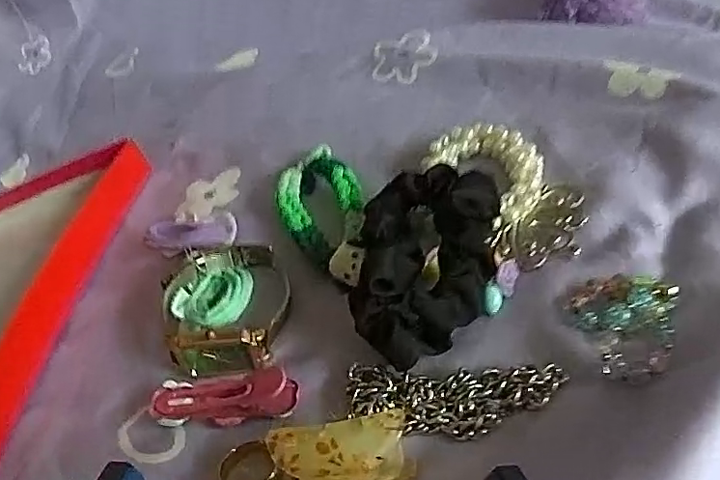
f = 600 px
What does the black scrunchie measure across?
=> 0.05m.
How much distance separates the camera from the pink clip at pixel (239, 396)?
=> 0.22m.
